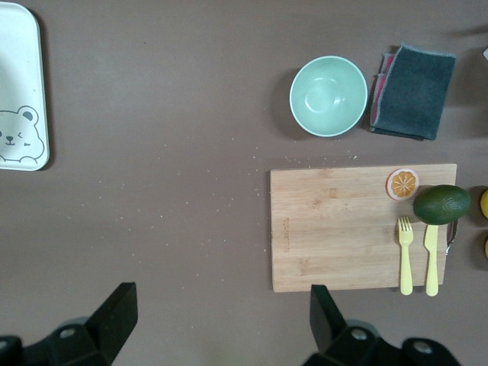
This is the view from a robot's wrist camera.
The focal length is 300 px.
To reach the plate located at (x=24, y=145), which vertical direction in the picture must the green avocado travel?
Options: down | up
up
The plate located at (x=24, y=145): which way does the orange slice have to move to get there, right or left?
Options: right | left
left
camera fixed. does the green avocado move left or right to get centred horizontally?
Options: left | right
left
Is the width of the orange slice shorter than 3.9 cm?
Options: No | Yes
No
